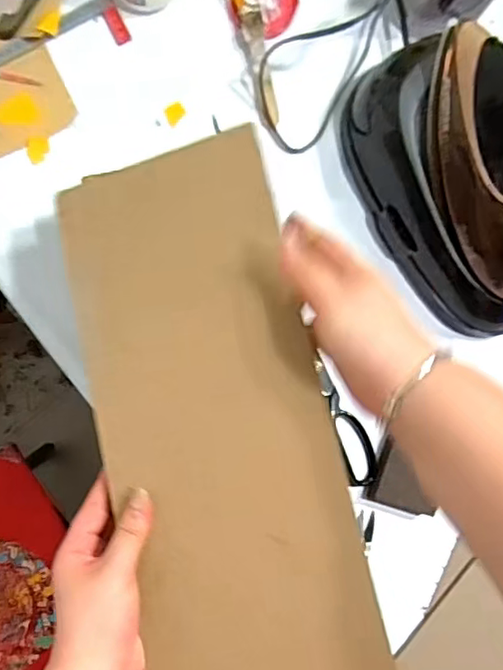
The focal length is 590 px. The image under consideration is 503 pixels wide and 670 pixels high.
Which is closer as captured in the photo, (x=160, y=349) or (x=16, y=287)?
(x=160, y=349)

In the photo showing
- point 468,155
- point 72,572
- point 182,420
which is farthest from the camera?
point 468,155

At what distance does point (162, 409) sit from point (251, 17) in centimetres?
45.2

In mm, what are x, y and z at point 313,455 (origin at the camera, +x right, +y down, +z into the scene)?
(43, 86, 418)

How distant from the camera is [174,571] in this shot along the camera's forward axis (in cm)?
40.5

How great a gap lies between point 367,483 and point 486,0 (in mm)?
484

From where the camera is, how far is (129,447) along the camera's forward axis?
0.43 metres

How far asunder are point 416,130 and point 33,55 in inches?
15.38

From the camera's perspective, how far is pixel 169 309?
45.5 centimetres

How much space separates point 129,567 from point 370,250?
45.5 cm

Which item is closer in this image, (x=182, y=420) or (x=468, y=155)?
(x=182, y=420)

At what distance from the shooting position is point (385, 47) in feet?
2.37

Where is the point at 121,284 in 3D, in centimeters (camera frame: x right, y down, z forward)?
(-10.1, -3.7, 46.1)

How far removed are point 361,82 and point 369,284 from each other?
0.35 metres

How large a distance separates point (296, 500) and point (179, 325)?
155 millimetres

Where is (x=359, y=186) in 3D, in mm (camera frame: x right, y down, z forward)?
(109, -150, 695)

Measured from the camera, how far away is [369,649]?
0.38 metres

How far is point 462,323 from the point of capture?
68.7cm

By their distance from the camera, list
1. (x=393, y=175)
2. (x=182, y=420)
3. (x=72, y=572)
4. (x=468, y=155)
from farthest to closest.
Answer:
(x=393, y=175) → (x=468, y=155) → (x=182, y=420) → (x=72, y=572)

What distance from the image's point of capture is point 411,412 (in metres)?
0.37

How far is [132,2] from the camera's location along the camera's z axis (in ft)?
2.17

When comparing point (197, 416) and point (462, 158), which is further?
point (462, 158)

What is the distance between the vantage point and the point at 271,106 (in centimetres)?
69.1
